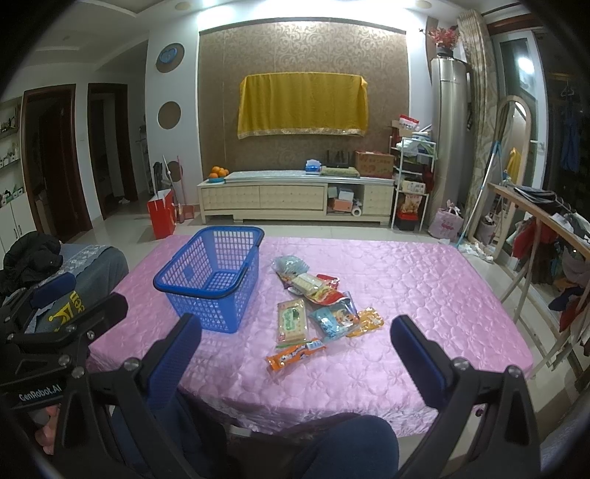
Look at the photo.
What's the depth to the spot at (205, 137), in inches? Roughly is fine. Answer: about 75 in
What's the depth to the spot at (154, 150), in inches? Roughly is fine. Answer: about 75 in
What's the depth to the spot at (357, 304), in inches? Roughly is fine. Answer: about 19 in
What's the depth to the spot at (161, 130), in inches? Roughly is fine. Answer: about 71 in
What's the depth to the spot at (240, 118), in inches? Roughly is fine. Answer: about 67 in
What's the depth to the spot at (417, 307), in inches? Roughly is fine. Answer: about 19 in
